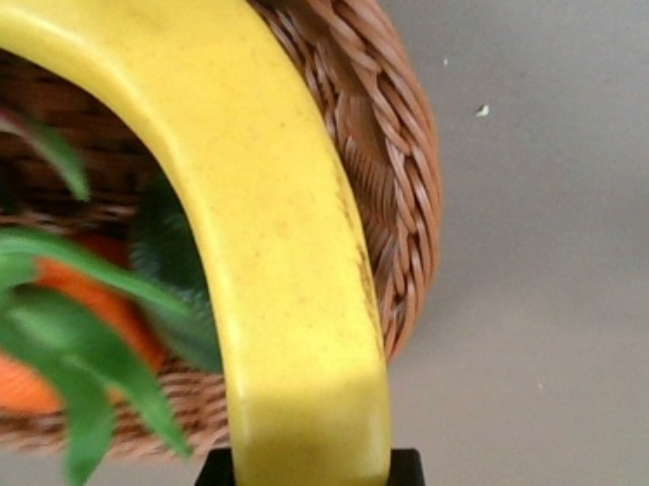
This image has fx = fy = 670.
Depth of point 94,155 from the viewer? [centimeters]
26.5

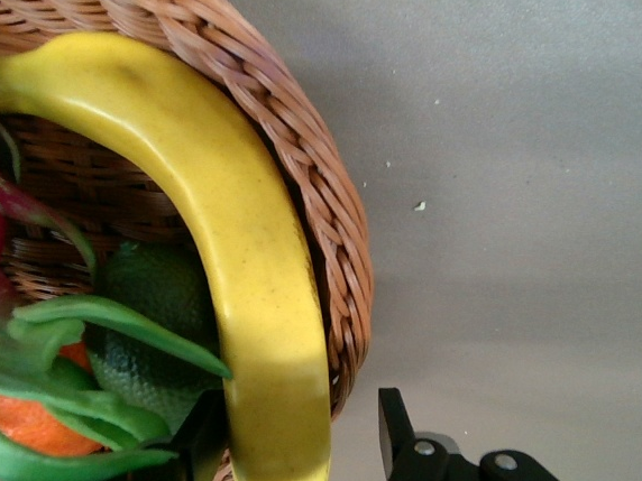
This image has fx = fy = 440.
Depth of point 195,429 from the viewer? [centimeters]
12.8

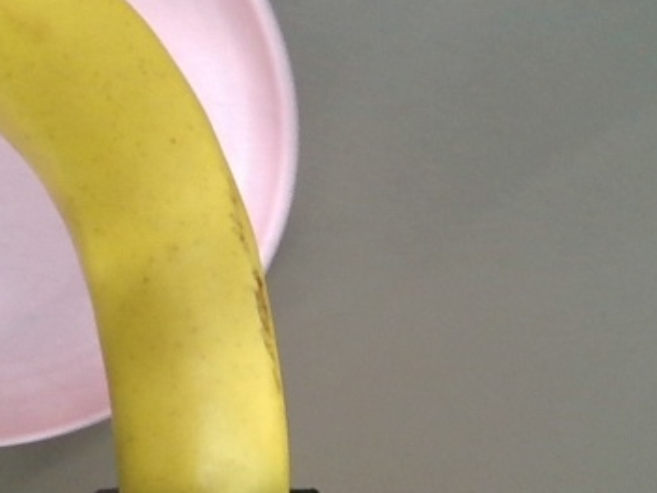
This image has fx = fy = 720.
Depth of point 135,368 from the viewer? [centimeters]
12.8

